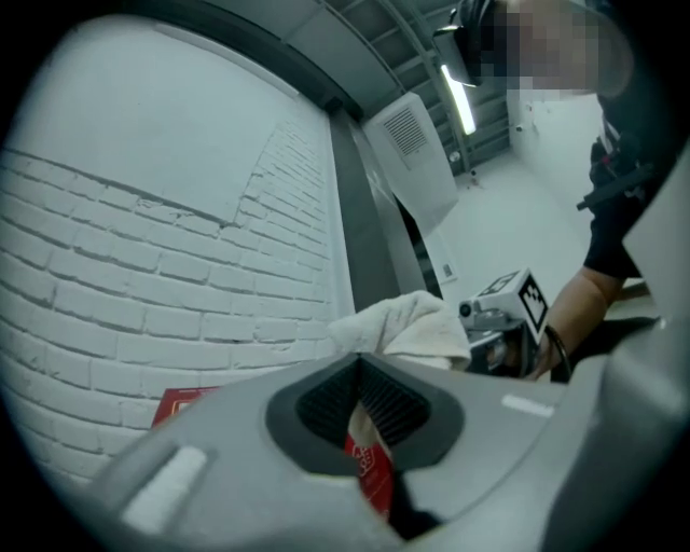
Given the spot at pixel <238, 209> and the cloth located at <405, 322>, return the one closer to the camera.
The cloth located at <405, 322>, it seems.
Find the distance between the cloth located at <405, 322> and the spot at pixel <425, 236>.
3.07m
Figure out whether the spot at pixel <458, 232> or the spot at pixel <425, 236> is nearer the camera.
The spot at pixel <458, 232>, I think.
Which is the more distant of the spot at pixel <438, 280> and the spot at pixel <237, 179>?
It would be the spot at pixel <438, 280>.
